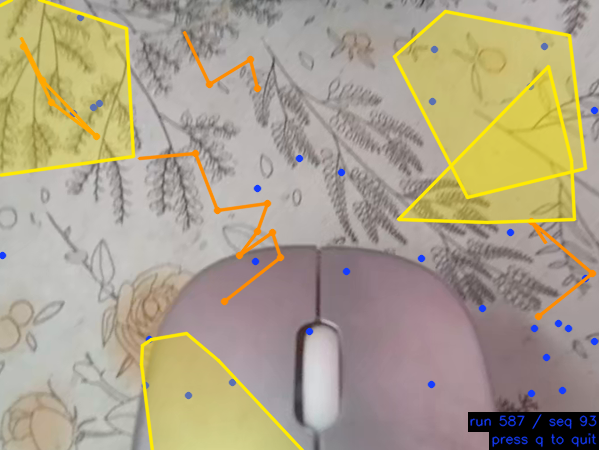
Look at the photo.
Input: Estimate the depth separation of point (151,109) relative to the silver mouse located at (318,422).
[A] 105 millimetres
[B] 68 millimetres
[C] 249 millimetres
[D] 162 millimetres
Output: A
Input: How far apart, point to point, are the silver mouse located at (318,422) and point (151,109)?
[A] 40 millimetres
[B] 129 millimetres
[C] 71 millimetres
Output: B
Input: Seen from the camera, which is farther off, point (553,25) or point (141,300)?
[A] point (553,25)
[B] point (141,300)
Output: A
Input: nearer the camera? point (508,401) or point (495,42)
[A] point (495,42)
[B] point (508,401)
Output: B
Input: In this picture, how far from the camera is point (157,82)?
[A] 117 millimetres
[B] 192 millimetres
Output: B
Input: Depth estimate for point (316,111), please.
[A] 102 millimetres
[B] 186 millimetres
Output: B
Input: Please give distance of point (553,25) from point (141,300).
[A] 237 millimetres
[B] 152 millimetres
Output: B
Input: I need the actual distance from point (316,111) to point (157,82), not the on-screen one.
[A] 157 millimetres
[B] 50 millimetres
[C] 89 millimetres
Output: B
